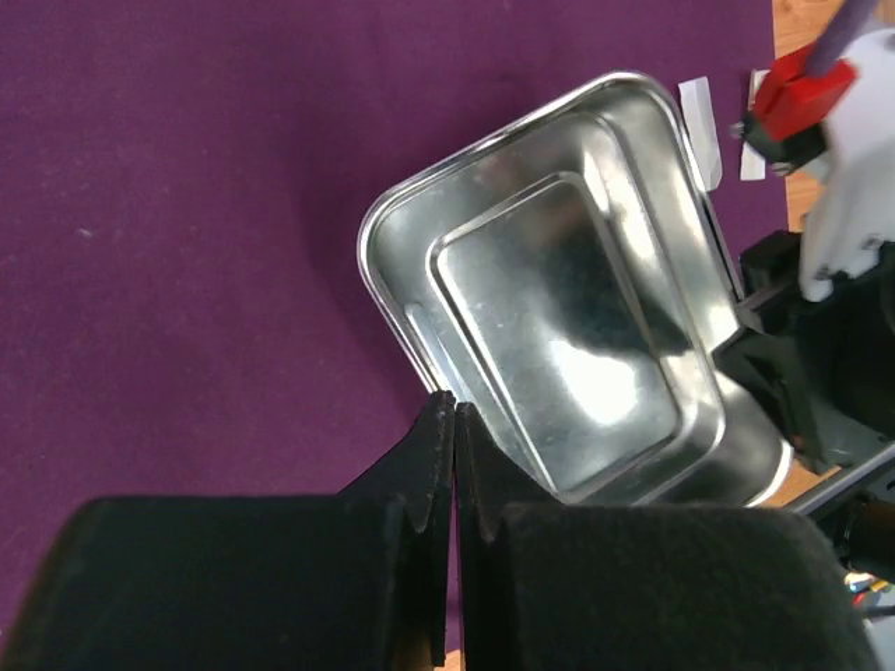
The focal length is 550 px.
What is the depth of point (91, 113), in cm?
21.0
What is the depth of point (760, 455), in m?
0.27
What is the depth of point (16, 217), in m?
0.20
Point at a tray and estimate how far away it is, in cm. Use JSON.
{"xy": [551, 280], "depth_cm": 28.3}
